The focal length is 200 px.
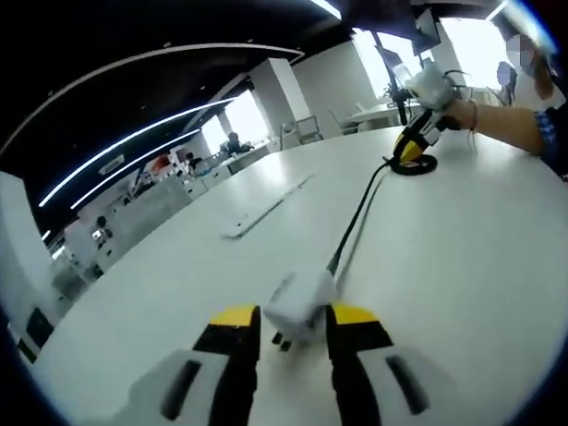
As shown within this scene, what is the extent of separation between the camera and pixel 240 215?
410 mm

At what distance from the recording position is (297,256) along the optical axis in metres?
0.220

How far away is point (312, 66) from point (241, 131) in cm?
289.5

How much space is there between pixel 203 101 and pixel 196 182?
151.87 inches

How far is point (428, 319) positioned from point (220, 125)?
22.077 feet

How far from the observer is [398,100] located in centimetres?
72.0

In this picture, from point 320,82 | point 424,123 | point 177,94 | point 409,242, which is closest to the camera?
point 409,242

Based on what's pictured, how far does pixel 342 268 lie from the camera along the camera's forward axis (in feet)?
0.576

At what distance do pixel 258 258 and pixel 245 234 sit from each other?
0.298ft

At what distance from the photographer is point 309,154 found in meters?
0.711

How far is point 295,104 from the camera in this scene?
12.642ft

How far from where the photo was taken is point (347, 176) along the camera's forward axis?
1.232 ft

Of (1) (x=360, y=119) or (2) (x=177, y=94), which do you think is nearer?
(1) (x=360, y=119)

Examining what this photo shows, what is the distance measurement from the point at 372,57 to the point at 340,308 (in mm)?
5029

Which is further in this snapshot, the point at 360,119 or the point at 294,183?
the point at 360,119

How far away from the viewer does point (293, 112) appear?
3.823m

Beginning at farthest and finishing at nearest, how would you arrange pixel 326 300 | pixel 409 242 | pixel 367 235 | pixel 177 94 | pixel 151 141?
pixel 151 141 → pixel 177 94 → pixel 367 235 → pixel 409 242 → pixel 326 300

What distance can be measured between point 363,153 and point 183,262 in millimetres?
498

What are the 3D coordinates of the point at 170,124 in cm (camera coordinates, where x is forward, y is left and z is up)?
(463.2, 337.6, 262.4)

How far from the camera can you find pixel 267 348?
127 millimetres

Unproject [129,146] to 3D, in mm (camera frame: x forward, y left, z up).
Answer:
(3895, 4271, 1843)

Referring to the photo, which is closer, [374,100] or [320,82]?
[374,100]

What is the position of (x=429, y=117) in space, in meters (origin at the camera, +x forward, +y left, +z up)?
(0.261, -0.274, 0.183)
